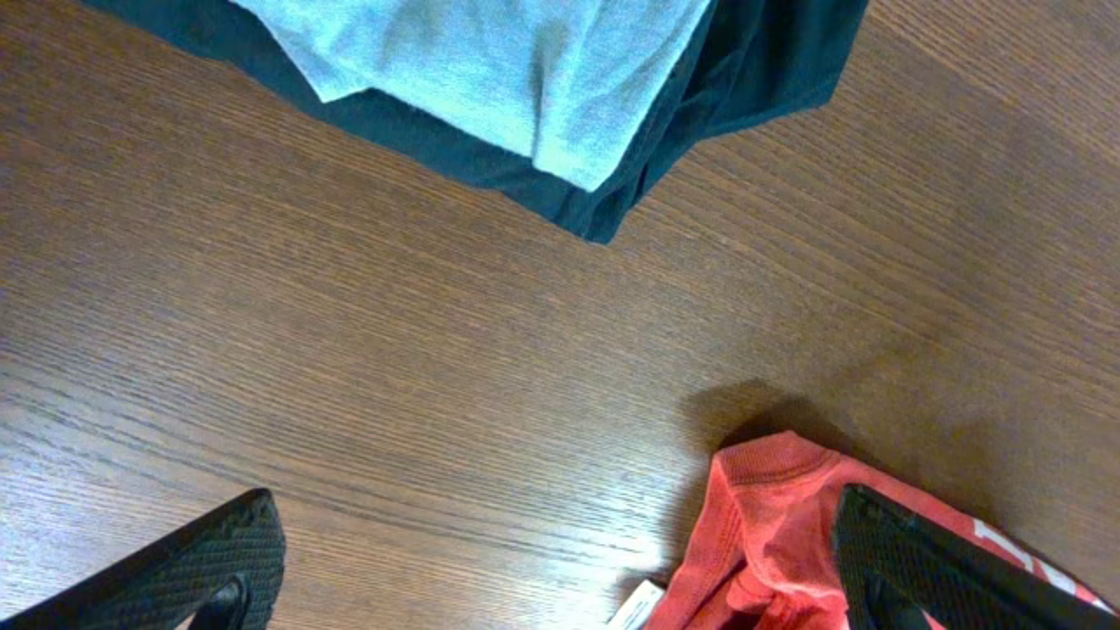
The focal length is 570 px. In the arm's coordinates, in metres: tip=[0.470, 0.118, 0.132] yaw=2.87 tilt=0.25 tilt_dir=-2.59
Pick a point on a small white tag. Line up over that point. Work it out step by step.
Small white tag: at (639, 604)
Where the gripper would land: (501, 308)
Gap right in the picture ≈ 0.066 m
Gap up in the picture ≈ -0.156 m
Picture right, in the arm's axes = (cos(yaw), sin(yaw)) = (cos(2.87), sin(2.87)) = (-0.963, 0.268)
Picture up, in the arm's axes = (-sin(yaw), cos(yaw)) = (-0.268, -0.963)
Move = gap right × picture right + gap up × picture up = 0.066 × (-0.963, 0.268) + (-0.156) × (-0.268, -0.963) = (-0.022, 0.168) m
Goal = tip + move = (0.470, 0.118) + (-0.022, 0.168) = (0.448, 0.286) m
Distance to move = √((-0.022)² + 0.168²) = 0.169 m
Lined up before moving (within 0.02 m)? 0.169 ≥ 0.02, so no
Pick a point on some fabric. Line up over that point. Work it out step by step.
Fabric: at (756, 580)
Where the gripper would land: (501, 308)
Gap right in the picture ≈ 0.111 m
Gap up in the picture ≈ -0.124 m
Picture right, in the arm's axes = (cos(yaw), sin(yaw)) = (cos(2.87), sin(2.87)) = (-0.963, 0.268)
Picture up, in the arm's axes = (-sin(yaw), cos(yaw)) = (-0.268, -0.963)
Move = gap right × picture right + gap up × picture up = 0.111 × (-0.963, 0.268) + (-0.124) × (-0.268, -0.963) = (-0.074, 0.149) m
Goal = tip + move = (0.470, 0.118) + (-0.074, 0.149) = (0.396, 0.267) m
Distance to move = √((-0.074)² + 0.149²) = 0.166 m
Lined up before moving (within 0.02 m)? 0.166 ≥ 0.02, so no
